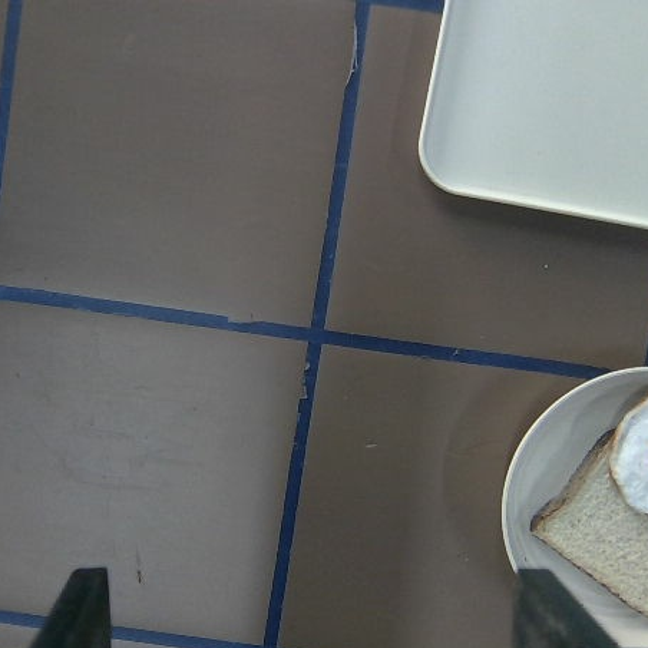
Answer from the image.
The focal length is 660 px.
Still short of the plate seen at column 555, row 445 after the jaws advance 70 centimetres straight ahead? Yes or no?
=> No.
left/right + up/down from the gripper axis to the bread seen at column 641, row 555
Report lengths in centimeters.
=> 25.7 right; 12.4 down
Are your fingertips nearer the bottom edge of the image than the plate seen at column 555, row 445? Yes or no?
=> Yes.
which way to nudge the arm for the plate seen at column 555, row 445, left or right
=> right
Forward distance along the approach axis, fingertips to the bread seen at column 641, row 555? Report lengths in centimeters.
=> 29.7
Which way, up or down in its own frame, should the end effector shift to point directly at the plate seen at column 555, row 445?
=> down
